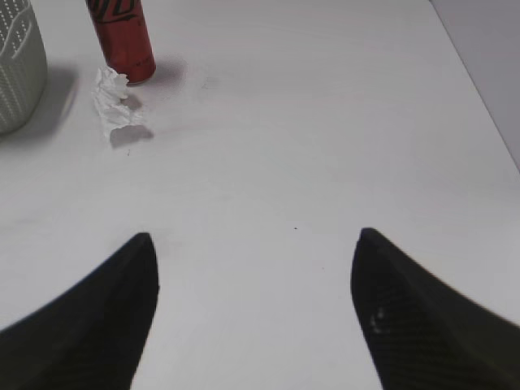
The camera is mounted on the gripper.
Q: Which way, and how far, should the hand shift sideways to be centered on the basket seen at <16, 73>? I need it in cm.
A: 25.1 cm to the left.
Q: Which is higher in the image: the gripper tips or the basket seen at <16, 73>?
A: The basket seen at <16, 73> is higher in the image.
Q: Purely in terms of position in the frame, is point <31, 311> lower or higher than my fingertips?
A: In the frame, point <31, 311> appears lower than the fingertips.
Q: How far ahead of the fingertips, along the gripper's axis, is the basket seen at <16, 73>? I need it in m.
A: 0.345 m from the fingertips.
